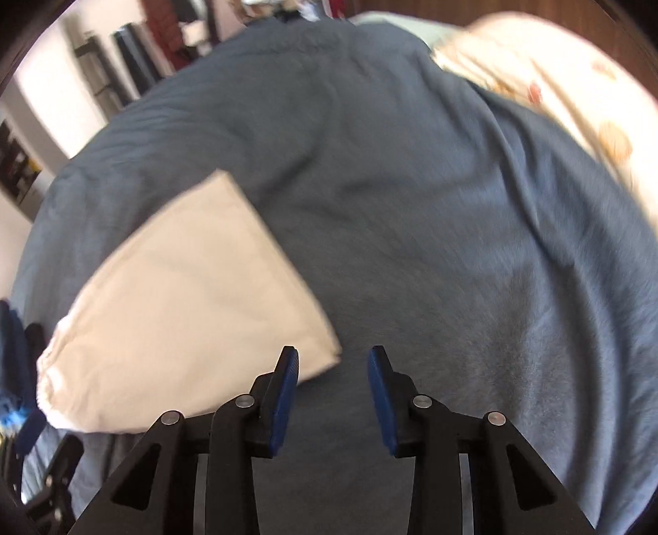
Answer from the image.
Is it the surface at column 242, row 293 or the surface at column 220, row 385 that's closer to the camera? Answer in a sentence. The nearer one is the surface at column 220, row 385.
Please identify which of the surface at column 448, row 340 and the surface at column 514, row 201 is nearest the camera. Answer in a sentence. The closer one is the surface at column 448, row 340.
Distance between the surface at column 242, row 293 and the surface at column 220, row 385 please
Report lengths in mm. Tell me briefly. ~68 mm
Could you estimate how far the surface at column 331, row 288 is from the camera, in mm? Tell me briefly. 176 mm, roughly.
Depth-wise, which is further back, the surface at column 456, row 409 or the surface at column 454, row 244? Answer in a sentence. I'd go with the surface at column 454, row 244.
